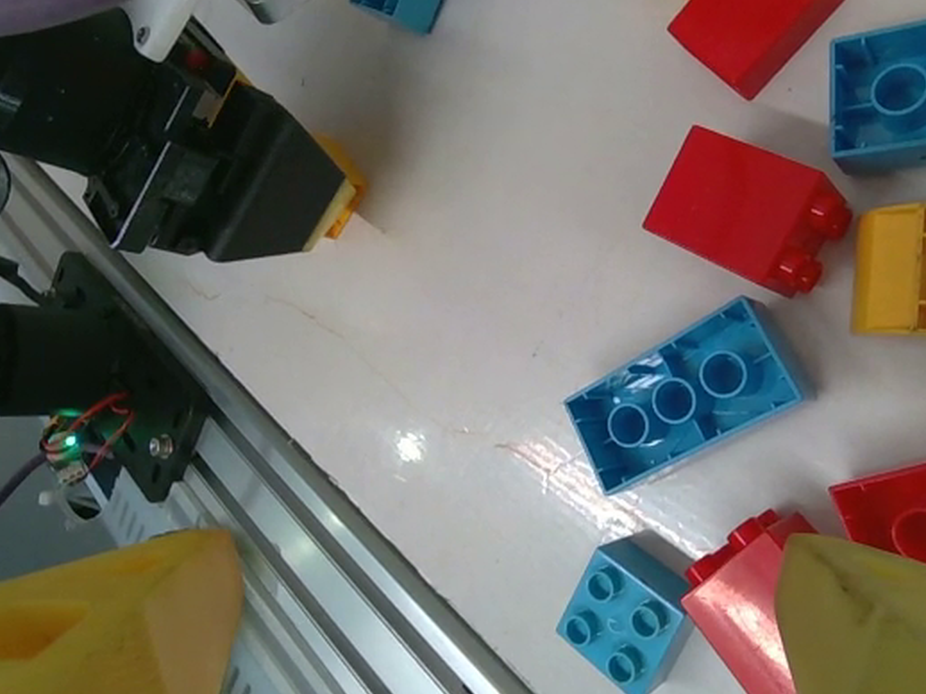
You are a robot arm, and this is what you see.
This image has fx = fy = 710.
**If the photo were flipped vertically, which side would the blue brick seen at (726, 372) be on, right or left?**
Right.

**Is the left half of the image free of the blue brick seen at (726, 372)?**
Yes.

